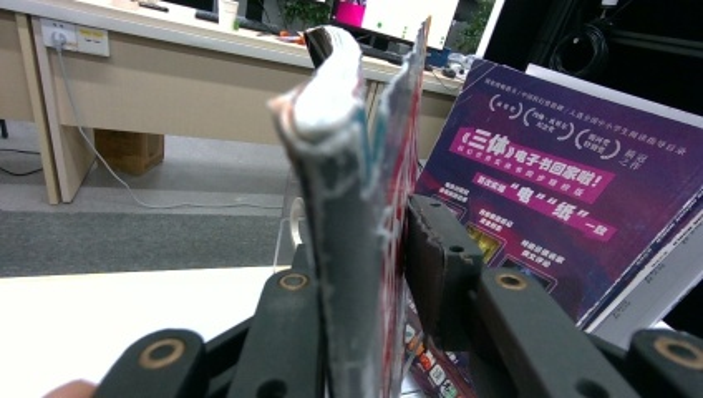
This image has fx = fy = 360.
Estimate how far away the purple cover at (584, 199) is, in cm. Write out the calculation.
Actual span: about 18.6 cm
Edge pixels: (441, 131), (664, 238)
Apparent span = sqrt((664 - 441)^2 + (238 - 131)^2) = 247 px
Distance from the camera = focal length * actual span / apparent span = 360 * 18.6 / 247 = 27.1 cm
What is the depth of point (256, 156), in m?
2.201
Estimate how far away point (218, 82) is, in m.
1.339
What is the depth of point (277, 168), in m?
2.145
